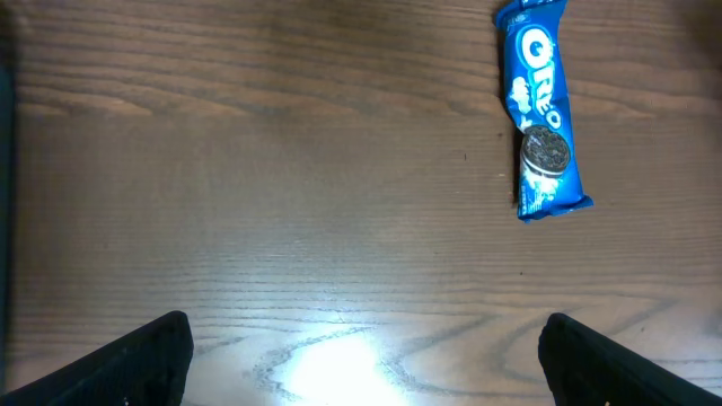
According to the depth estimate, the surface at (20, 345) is 27.9 centimetres from the camera.
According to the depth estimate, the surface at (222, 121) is 29.2 centimetres from the camera.
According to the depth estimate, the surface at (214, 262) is 29.6 centimetres from the camera.
